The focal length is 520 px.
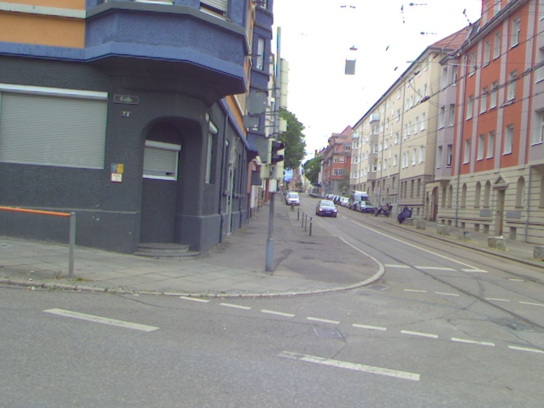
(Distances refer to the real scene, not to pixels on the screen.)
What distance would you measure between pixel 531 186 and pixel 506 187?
3529mm

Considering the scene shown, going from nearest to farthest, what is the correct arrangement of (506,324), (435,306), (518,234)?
(506,324)
(435,306)
(518,234)

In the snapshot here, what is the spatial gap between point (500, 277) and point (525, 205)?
17223 millimetres

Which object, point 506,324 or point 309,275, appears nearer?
point 506,324

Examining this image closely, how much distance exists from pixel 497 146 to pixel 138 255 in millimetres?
28501

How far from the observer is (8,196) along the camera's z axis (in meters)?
12.3

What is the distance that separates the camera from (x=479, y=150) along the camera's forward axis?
37.1m

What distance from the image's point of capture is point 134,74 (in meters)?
11.9

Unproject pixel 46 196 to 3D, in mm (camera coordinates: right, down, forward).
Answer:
(-5083, -141, 12373)

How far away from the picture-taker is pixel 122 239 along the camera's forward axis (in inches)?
483

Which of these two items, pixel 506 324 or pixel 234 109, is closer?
pixel 506 324

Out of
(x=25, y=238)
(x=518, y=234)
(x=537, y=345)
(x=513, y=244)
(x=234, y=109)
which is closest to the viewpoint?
(x=537, y=345)

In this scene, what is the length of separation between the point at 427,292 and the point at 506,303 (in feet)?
5.35

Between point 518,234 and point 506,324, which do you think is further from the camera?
point 518,234

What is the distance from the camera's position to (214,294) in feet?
29.3

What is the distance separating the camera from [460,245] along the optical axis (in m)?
25.4

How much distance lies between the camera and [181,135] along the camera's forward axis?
13.5m

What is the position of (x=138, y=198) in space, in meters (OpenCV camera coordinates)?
(-3.05, -0.11, 12.37)

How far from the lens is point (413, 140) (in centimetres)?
5654

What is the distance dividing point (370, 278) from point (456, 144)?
3313 cm

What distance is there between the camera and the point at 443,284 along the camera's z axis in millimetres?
12351

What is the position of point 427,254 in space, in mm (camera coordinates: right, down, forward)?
(6189, 1941, 20126)

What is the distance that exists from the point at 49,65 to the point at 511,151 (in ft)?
94.3
